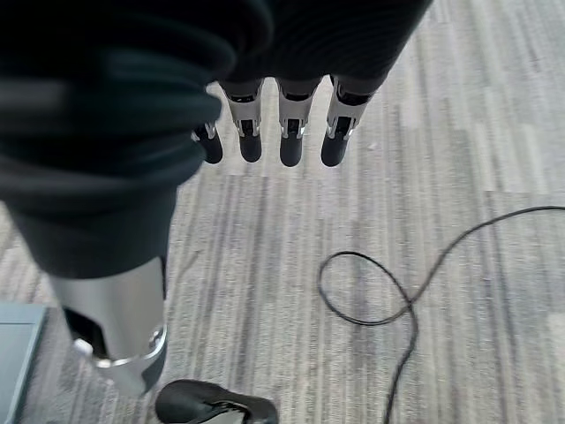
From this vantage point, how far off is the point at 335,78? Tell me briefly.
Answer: Roughly 92 millimeters from the viewpoint.
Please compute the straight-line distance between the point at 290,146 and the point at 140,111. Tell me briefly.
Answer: Best guess: 135 millimeters.
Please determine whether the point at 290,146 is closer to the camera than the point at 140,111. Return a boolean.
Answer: False
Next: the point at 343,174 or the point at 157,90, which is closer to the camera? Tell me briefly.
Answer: The point at 157,90 is closer.
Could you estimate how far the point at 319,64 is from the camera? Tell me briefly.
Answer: 77 millimeters from the camera.
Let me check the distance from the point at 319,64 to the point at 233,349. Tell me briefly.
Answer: That's roughly 421 millimeters.
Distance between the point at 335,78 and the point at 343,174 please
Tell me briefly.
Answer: My estimate is 447 millimeters.
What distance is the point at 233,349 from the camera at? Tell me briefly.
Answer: I'd say 422 millimeters.
